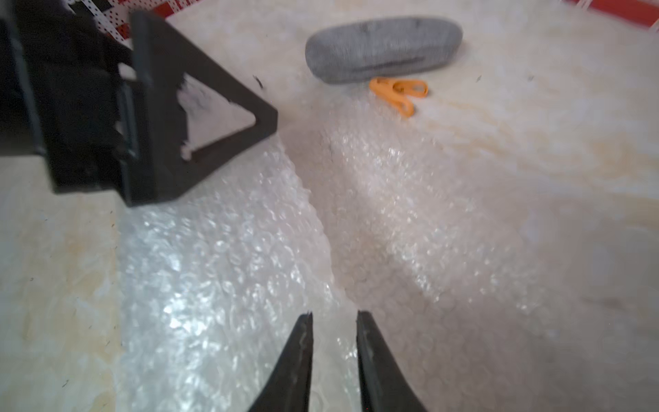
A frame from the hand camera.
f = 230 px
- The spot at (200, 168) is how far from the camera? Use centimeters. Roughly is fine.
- 11 centimeters
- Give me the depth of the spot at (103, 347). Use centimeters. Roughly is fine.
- 17 centimeters
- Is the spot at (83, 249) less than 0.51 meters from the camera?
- yes
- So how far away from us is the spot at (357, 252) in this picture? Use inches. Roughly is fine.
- 7 inches
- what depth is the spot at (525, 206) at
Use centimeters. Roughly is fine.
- 18 centimeters
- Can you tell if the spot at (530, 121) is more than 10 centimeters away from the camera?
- yes
